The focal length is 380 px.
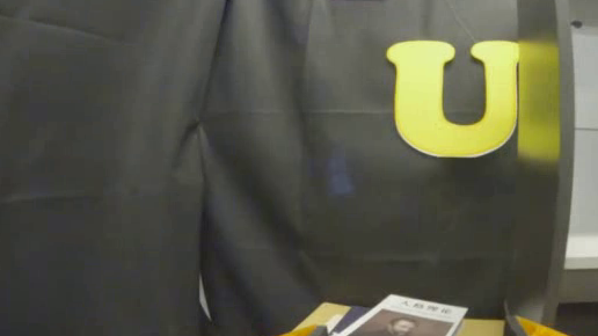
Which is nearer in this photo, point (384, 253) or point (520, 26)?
point (520, 26)

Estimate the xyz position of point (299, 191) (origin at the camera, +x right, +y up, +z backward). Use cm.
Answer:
(0.0, -7.4, -101.8)

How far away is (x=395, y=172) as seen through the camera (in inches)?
35.44

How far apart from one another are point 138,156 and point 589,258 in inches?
37.40

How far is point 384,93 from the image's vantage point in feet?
3.007

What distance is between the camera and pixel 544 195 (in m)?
0.358

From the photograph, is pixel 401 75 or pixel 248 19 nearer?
pixel 401 75

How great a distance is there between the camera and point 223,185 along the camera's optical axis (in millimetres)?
1073

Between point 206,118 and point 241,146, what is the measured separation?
0.156 metres

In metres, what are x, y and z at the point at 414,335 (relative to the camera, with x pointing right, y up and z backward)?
(0.177, -0.332, -0.558)

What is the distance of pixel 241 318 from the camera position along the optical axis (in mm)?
1092

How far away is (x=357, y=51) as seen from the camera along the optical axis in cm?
95.1

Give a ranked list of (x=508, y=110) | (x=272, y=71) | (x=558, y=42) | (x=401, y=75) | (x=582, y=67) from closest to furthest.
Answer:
(x=558, y=42) → (x=582, y=67) → (x=508, y=110) → (x=401, y=75) → (x=272, y=71)

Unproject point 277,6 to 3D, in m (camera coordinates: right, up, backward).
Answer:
(-0.096, 0.554, -1.048)

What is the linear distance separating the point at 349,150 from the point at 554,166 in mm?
655

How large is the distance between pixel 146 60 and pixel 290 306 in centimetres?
87.1

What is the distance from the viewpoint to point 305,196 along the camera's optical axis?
1008 mm

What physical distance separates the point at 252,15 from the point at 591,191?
105.3 centimetres

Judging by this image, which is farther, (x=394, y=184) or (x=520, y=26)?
(x=394, y=184)

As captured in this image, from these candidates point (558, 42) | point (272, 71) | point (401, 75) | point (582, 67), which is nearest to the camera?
point (558, 42)

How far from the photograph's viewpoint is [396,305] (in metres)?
0.694

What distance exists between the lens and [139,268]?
86.5 cm

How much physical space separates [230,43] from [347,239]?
73.8cm
